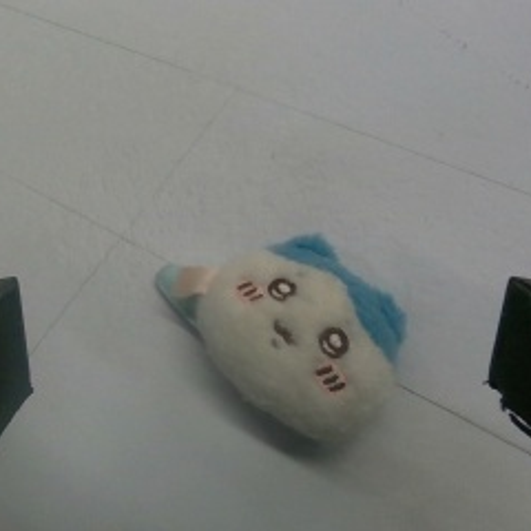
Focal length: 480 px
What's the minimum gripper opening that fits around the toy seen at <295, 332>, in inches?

2.6 inches

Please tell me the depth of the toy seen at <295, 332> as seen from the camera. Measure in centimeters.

13.6 centimeters

